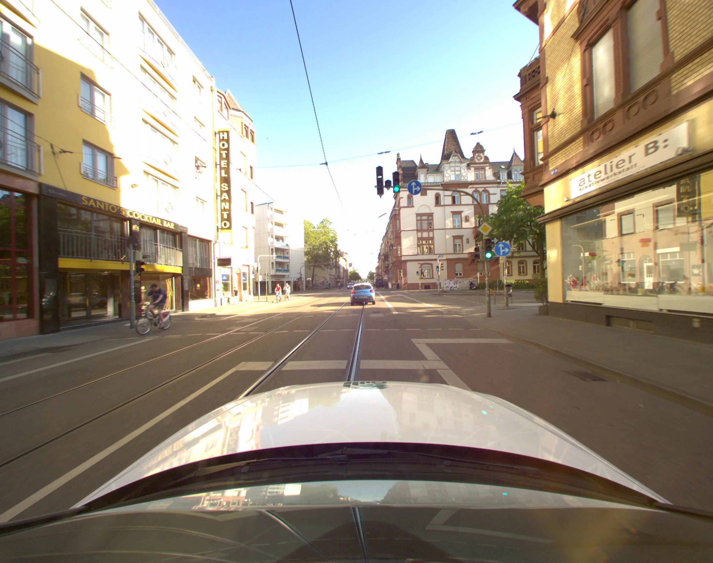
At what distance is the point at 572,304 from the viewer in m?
8.18

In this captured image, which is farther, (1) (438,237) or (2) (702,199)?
(1) (438,237)

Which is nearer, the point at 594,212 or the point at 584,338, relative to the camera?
the point at 584,338

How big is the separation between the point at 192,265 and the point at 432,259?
112 feet

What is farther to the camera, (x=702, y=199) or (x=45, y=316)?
(x=45, y=316)

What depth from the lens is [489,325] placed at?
29.7 ft

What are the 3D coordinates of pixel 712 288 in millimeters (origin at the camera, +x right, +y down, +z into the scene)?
(6498, 164, 4934)

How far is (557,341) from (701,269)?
2.92 m

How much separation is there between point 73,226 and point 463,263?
42.5 metres

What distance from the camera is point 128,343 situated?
7.96m

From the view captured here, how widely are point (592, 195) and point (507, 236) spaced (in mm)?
28155

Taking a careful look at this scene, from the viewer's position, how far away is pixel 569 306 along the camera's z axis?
8.28 metres

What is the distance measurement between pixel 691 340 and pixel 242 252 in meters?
26.5

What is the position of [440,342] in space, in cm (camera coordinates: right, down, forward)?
(202, 157, 679)

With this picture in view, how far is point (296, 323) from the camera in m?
10.3

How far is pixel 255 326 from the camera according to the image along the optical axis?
33.8ft

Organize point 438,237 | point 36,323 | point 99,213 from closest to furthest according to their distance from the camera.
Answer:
1. point 36,323
2. point 99,213
3. point 438,237

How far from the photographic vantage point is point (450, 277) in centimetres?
4314

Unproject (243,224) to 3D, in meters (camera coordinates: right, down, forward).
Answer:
(-11.16, -5.16, 25.12)

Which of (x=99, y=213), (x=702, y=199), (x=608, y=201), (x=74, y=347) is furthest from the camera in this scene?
(x=99, y=213)

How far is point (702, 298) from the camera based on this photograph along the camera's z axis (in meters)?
5.05

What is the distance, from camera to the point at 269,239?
54251 millimetres

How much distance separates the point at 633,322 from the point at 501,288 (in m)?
30.8
